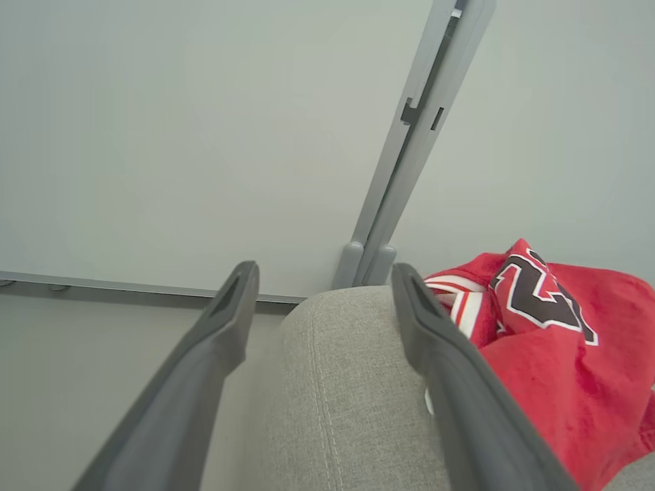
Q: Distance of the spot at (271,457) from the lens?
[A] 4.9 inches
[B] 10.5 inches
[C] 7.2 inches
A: [B] 10.5 inches
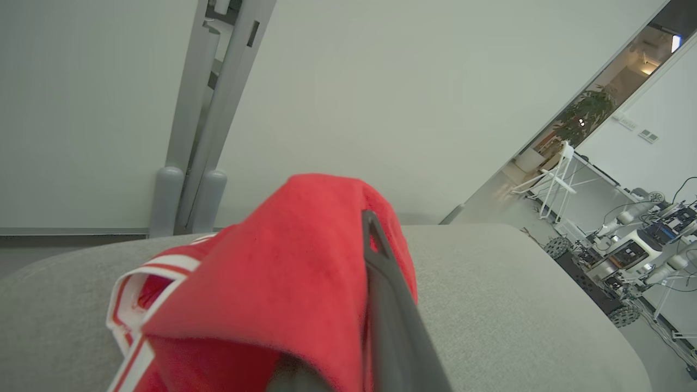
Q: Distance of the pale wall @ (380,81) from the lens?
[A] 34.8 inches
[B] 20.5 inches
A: [B] 20.5 inches
